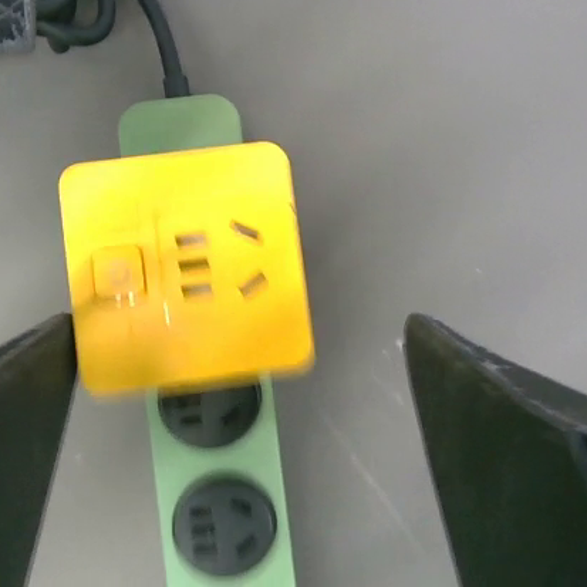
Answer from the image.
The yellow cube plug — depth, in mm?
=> roughly 140 millimeters
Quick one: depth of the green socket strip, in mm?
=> roughly 195 millimeters
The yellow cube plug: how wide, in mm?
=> roughly 58 millimeters
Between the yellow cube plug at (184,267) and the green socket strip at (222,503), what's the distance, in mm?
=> roughly 101 millimeters
